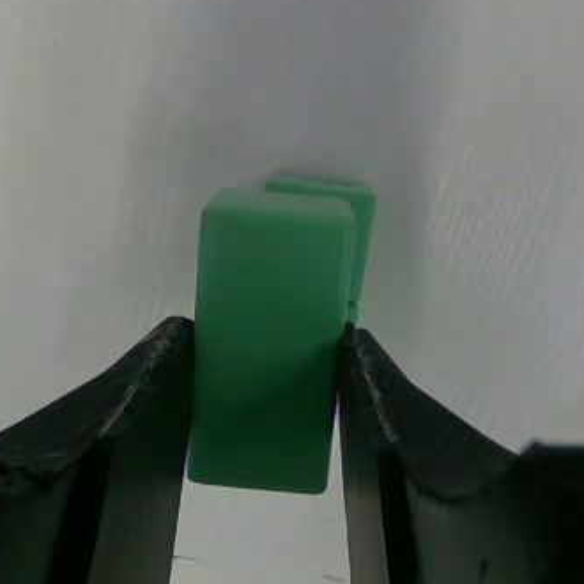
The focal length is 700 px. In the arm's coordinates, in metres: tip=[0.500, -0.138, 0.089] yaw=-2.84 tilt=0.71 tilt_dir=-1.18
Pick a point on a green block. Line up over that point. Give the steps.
Green block: pixel (269, 314)
Where the gripper would land: (265, 342)
Gap right in the picture ~ 0.002 m
Gap up in the picture ~ 0.010 m
Picture right, in the arm's axes = (cos(yaw), sin(yaw)) = (cos(-2.84), sin(-2.84)) = (-0.955, -0.297)
Picture up, in the arm's axes = (-sin(yaw), cos(yaw)) = (0.297, -0.955)
Move = gap right * picture right + gap up * picture up = 0.002 * (-0.955, -0.297) + 0.010 * (0.297, -0.955) = (0.001, -0.010) m
Target = tip + move = (0.500, -0.138) + (0.001, -0.010) = (0.501, -0.148) m
Length of the move = sqrt(0.001**2 + (-0.010)**2) = 0.010 m
Lined up before moving (within 0.02 m)? 0.010 < 0.02, so yes
